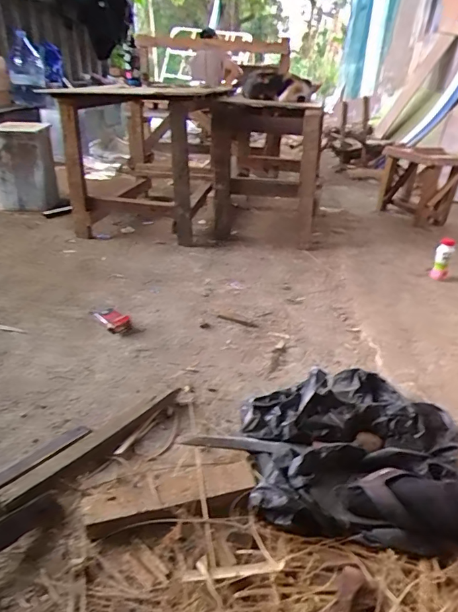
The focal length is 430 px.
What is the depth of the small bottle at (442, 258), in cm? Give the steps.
Edges: (449, 237), (435, 280)
Actual span ~ 15.7 cm
Span in the image = sqrt((449 - 435)**2 + (280 - 237)**2) = 45 px
Depth = focal length * actual span / span in the image = 430 * 15.7 / 45 = 150.0 cm
